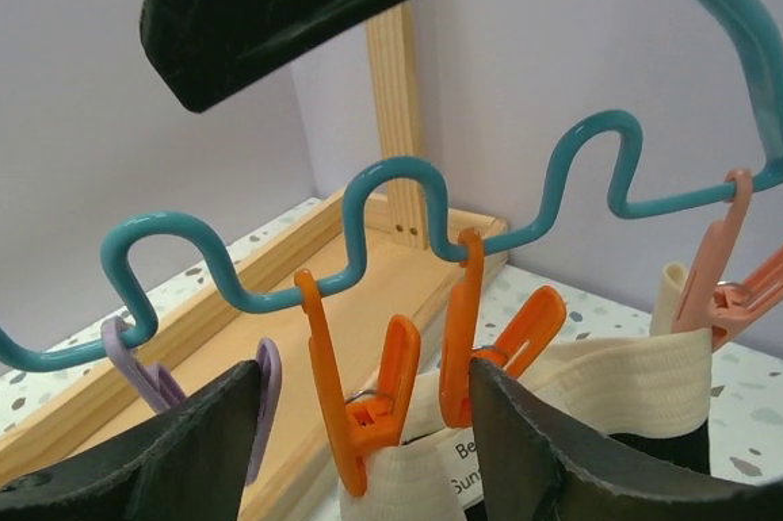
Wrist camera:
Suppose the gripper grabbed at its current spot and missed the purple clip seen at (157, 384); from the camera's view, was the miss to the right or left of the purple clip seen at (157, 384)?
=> right
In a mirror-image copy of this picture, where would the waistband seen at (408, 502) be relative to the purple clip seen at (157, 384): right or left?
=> left
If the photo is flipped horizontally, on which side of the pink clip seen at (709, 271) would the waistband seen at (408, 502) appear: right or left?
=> right
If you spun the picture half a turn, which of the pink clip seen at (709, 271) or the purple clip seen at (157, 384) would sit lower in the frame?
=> the pink clip
